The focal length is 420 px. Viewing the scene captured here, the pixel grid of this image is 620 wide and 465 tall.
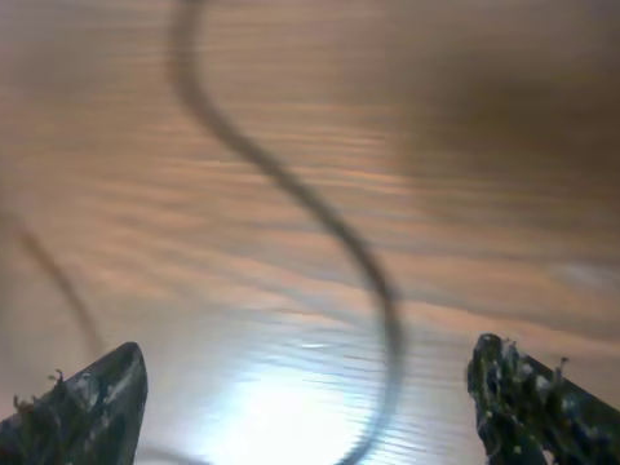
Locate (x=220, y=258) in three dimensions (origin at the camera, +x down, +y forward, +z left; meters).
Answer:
(0.016, 0.248, 0.053)

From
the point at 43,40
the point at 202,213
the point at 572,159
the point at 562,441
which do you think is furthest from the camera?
the point at 43,40

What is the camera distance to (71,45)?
27.5cm

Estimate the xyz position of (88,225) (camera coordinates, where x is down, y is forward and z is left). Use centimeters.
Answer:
(-0.5, 26.6, 14.3)

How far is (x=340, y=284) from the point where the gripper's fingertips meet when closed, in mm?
141

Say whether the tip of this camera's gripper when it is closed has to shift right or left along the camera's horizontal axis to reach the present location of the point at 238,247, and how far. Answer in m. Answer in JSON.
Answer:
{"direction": "left", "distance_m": 0.039}

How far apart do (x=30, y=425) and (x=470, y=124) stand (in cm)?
22.5

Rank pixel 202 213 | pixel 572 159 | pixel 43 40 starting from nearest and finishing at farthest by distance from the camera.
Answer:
pixel 572 159
pixel 202 213
pixel 43 40

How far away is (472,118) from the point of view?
0.738ft

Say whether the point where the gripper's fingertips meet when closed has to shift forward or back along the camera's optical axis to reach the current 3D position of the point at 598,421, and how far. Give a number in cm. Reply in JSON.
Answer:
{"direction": "back", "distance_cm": 3.3}

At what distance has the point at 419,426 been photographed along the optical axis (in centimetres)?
22.3

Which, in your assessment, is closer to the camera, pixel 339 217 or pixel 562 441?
pixel 562 441

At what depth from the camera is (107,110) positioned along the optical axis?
267 millimetres

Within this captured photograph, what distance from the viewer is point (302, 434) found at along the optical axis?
0.234 m

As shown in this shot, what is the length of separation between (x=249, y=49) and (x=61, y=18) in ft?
0.460

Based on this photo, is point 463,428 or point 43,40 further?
point 43,40

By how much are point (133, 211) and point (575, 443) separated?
0.253 metres

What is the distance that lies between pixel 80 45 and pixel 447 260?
0.887 feet

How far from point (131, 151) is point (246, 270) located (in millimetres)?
107

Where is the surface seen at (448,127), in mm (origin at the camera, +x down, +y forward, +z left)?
(-57, 227, -75)

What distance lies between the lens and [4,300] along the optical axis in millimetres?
275

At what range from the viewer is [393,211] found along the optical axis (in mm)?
230

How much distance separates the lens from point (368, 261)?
0.761ft

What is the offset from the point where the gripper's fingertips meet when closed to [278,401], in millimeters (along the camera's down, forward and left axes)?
(61, 143, 15)

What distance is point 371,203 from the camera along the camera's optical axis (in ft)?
0.764

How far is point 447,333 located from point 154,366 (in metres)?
0.172

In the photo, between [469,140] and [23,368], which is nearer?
[469,140]
